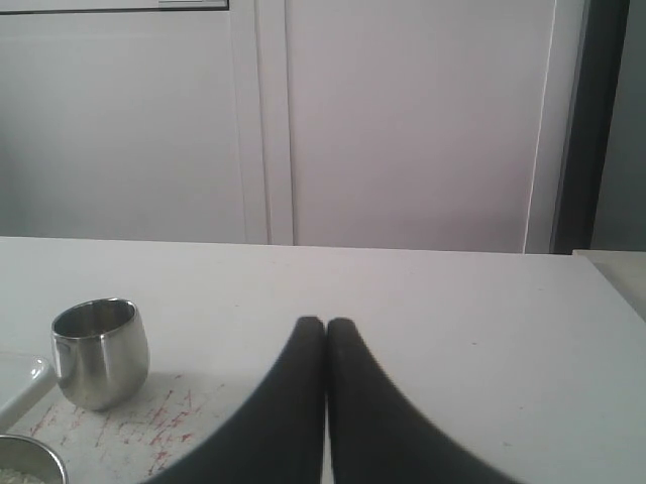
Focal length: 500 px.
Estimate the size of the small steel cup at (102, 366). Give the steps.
Actual size ≈ 9.7 cm
Edge pixels: (92, 301), (109, 407)
Apparent size = √((109 - 92)² + (407 - 301)²) = 107 px
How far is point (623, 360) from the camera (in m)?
0.518
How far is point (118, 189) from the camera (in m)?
1.254
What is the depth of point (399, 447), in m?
0.064
